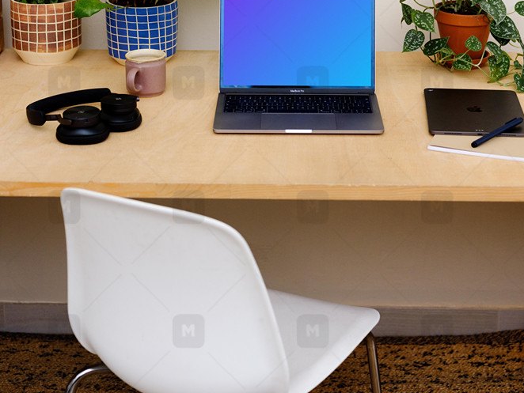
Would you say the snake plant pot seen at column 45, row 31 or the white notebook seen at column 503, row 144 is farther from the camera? the snake plant pot
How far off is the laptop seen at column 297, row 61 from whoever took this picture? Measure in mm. ~2276 millimeters
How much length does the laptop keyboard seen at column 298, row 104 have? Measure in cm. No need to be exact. ~28 centimeters
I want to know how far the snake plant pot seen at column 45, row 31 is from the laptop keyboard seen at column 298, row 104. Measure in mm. ~570 millimeters
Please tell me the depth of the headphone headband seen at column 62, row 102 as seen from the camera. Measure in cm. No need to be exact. ~214 centimeters
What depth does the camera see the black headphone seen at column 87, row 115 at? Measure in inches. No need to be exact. ~81 inches
